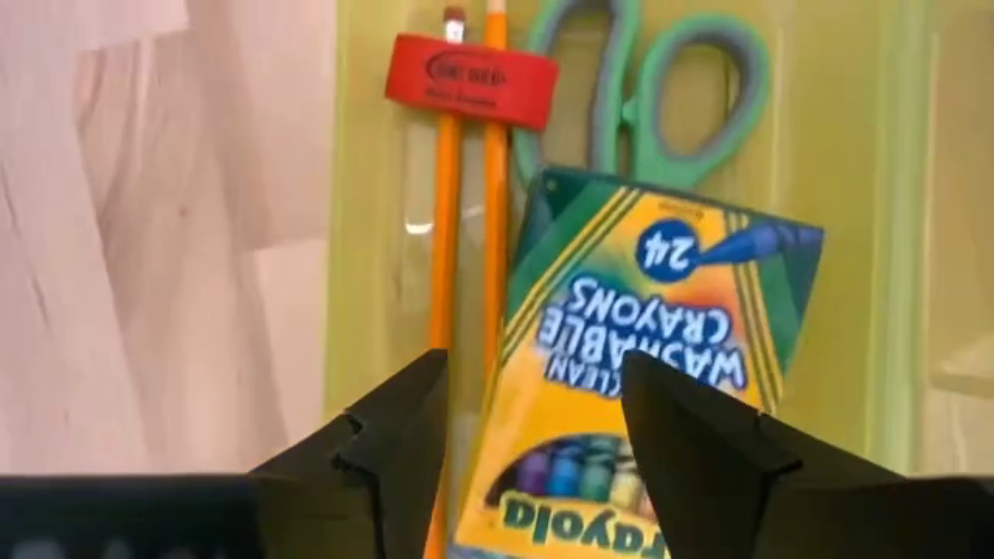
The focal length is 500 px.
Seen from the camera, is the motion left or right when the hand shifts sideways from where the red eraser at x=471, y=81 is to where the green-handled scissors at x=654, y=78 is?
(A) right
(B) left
A
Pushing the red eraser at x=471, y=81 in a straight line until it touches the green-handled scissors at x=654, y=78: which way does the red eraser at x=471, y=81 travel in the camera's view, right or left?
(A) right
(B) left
A
